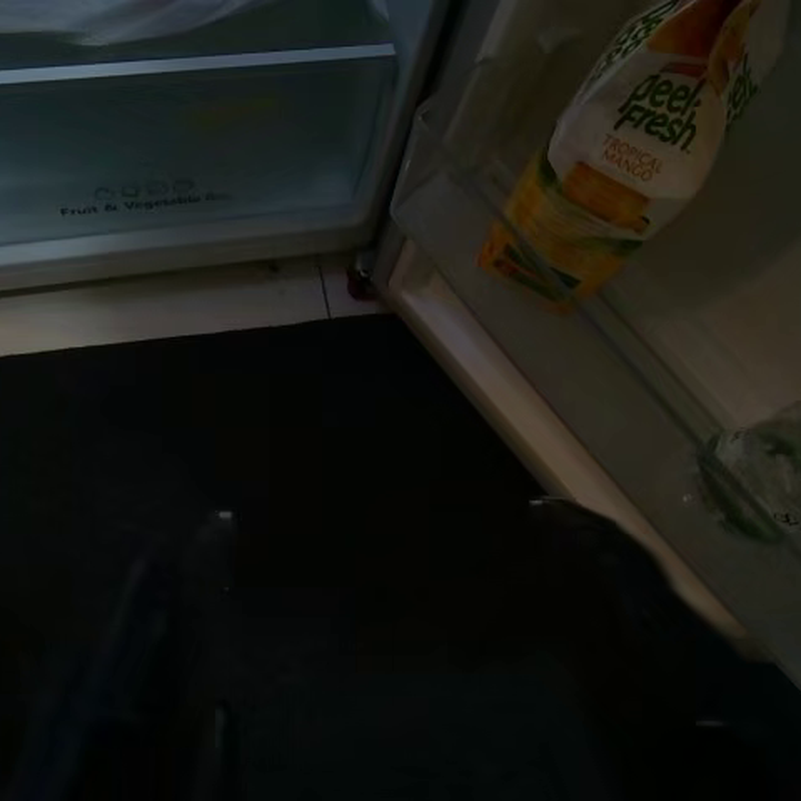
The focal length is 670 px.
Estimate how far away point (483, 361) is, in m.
0.652
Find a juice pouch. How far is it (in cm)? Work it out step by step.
Location: (616, 144)
Opposite edges: (576, 95), (704, 179)
Size in the image = √((704 - 576)² + (179 - 95)²) = 153 px
Actual size ≈ 6.4 cm
Depth = focal length · actual size / size in the image = 670 · 6.4 / 153 = 28.0 cm
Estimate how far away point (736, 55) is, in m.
0.251
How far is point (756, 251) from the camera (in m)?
0.348
